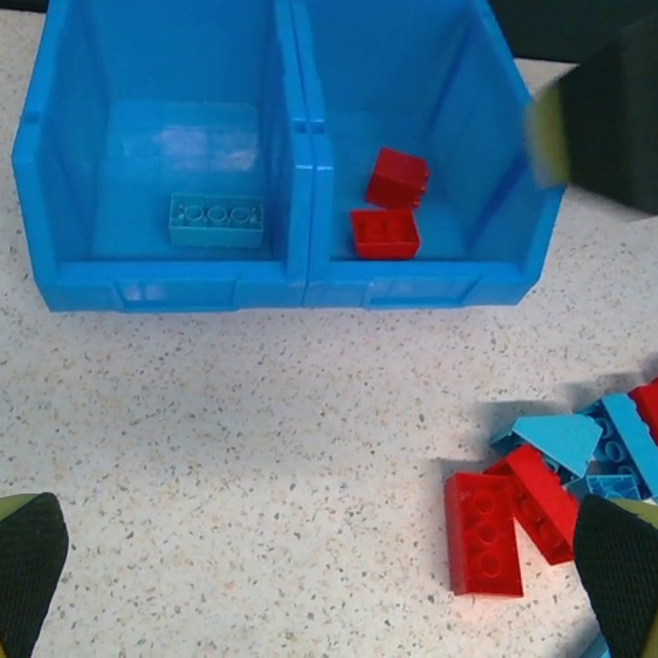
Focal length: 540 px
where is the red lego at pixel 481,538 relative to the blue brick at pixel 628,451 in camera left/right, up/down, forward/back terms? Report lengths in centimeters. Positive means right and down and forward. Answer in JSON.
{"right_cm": -9.9, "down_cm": 4.0, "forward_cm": -3.0}
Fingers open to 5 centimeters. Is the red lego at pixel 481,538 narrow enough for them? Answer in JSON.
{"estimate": true}
